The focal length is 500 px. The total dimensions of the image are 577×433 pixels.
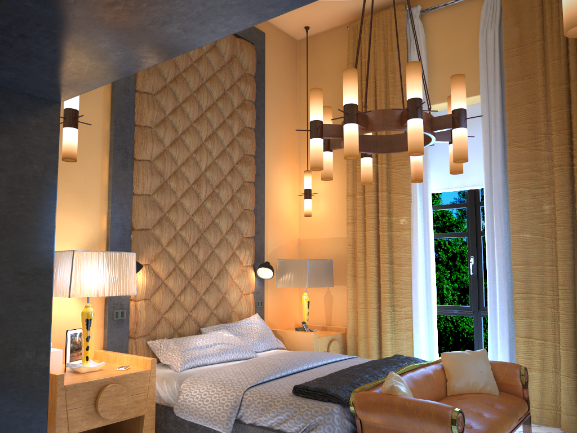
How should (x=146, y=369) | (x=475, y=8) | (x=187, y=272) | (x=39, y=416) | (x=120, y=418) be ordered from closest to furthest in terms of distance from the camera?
(x=39, y=416) → (x=120, y=418) → (x=146, y=369) → (x=187, y=272) → (x=475, y=8)

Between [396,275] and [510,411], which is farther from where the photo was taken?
[396,275]

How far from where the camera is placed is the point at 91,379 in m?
3.08

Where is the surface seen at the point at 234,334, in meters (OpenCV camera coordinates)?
(-0.51, 1.01, 4.70)

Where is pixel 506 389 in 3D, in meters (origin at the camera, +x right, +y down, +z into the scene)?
(1.62, 1.21, 3.72)

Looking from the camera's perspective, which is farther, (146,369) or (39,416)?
(146,369)

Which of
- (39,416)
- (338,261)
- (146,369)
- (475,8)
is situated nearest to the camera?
(39,416)

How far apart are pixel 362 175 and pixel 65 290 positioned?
7.21ft

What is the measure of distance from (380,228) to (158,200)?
7.41ft

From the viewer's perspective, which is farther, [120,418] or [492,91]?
[492,91]

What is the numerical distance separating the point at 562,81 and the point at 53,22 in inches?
160

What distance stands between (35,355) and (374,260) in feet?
11.7

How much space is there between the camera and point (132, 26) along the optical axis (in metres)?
1.68

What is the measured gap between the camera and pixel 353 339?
209 inches

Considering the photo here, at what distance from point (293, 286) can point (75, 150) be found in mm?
2737

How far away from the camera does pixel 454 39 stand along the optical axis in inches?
199

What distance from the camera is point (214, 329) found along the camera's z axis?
4.64m

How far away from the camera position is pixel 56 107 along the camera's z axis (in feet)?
7.90

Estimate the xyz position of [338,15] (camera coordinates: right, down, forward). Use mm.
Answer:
(573, -2404, 5681)

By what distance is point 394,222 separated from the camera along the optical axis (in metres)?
5.12

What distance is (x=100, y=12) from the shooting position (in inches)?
62.5

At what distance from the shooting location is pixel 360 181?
5.34m

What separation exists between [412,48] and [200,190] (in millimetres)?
2659
